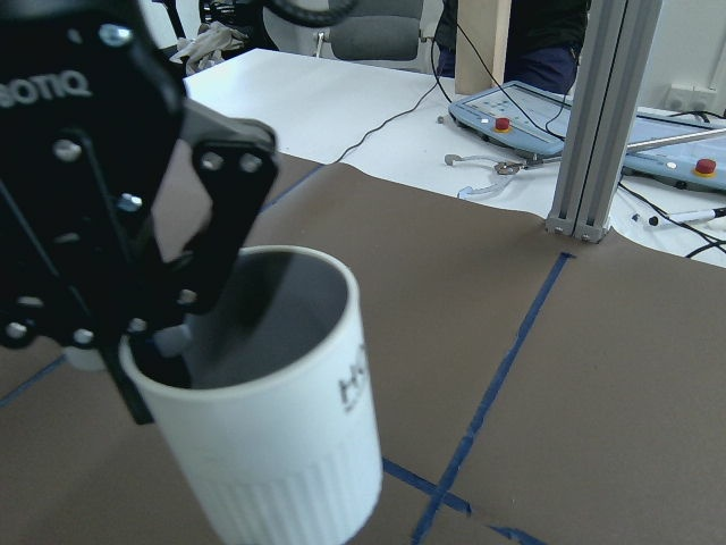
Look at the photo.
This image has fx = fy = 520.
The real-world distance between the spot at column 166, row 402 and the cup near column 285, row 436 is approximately 4 cm.
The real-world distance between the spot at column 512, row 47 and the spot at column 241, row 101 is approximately 72 cm.
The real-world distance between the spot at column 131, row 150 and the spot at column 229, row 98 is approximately 130 cm.
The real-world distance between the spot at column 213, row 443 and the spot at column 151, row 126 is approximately 11 cm.
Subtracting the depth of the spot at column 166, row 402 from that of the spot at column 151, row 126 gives -3 cm.
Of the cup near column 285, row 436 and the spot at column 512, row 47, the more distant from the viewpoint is the spot at column 512, row 47.
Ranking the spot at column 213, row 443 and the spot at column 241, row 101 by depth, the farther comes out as the spot at column 241, row 101.
